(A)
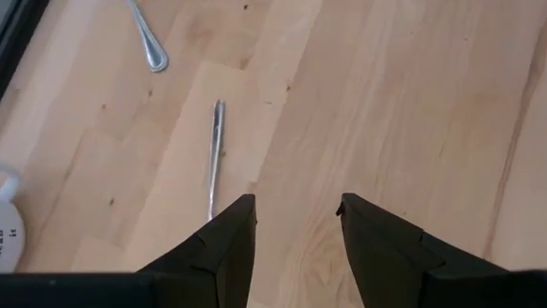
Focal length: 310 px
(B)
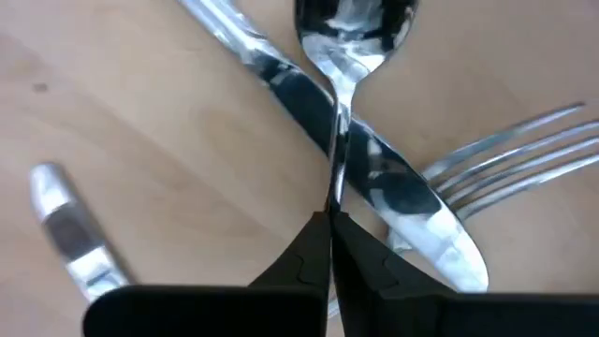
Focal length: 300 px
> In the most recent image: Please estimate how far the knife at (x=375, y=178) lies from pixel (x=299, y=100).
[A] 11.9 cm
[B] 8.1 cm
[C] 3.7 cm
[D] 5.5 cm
C
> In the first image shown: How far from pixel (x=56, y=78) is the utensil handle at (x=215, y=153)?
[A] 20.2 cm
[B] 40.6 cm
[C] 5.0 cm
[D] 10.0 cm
A
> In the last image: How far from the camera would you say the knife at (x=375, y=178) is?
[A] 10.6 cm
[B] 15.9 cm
A
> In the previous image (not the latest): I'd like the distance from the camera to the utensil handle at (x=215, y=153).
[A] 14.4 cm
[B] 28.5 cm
B
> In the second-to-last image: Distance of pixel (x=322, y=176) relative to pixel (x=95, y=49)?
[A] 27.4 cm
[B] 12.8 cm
A
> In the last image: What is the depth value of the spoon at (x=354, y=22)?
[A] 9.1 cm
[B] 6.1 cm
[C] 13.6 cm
A
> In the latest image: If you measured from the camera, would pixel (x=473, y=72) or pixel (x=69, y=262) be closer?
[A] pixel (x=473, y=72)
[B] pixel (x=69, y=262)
A
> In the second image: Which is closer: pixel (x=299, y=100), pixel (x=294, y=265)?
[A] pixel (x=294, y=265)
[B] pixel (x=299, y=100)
A
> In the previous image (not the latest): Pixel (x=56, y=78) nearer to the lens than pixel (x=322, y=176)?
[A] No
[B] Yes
A
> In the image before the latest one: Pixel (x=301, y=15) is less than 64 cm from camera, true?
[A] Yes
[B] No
A
